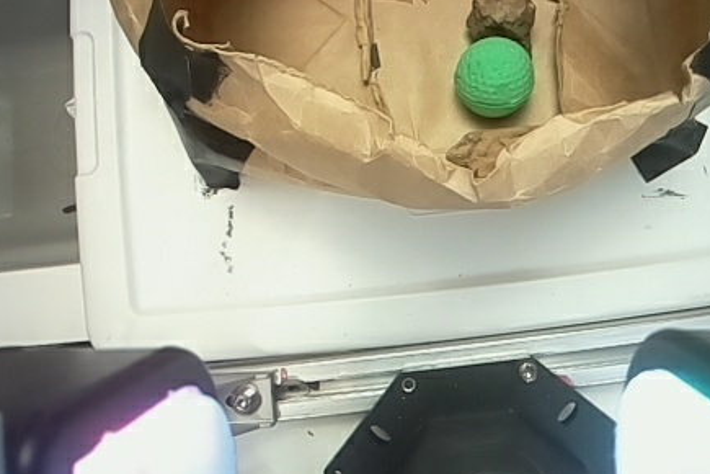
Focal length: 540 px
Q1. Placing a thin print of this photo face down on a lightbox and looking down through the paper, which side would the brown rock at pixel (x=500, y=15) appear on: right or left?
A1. Left.

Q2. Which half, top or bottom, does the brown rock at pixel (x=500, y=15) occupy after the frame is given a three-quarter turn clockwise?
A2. Top.

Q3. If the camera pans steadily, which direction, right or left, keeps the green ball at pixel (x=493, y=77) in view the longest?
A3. Right.

